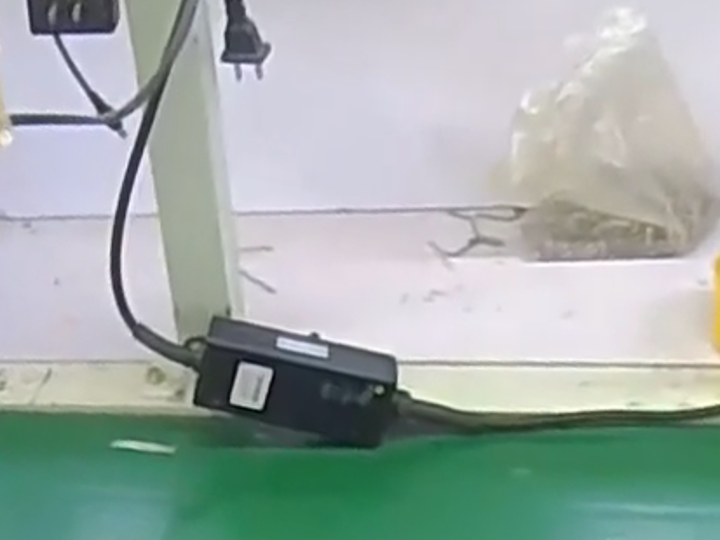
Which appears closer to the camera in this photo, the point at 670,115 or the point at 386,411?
the point at 386,411

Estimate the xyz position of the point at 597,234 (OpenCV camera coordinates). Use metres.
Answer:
(0.173, -0.026, 0.869)

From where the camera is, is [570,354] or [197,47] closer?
[197,47]

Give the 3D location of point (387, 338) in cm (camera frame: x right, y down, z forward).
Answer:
(1.8, 4.7, 78.5)

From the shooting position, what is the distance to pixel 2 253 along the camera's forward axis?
0.95 meters

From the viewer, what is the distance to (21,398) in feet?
2.44

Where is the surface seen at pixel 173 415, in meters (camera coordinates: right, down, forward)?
(-0.120, 0.094, 0.726)

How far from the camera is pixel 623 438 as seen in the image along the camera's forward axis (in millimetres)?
703

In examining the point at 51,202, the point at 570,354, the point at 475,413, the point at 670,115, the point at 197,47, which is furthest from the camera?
the point at 51,202

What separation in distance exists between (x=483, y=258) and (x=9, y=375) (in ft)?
1.19

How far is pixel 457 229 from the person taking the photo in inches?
36.70

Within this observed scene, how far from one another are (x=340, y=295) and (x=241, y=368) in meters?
0.18

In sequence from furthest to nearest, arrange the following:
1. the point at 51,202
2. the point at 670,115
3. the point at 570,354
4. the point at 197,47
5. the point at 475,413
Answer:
1. the point at 51,202
2. the point at 670,115
3. the point at 570,354
4. the point at 475,413
5. the point at 197,47

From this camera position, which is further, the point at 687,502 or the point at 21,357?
the point at 21,357

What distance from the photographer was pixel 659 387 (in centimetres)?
72.8

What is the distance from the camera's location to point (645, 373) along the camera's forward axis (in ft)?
2.44

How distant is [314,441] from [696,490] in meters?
0.22

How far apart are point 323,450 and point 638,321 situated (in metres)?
0.24

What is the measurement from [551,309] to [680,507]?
0.19 metres

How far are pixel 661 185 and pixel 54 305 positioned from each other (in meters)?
0.46

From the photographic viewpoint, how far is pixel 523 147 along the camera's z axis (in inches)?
32.77

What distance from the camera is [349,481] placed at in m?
0.68

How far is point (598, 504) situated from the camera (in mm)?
659
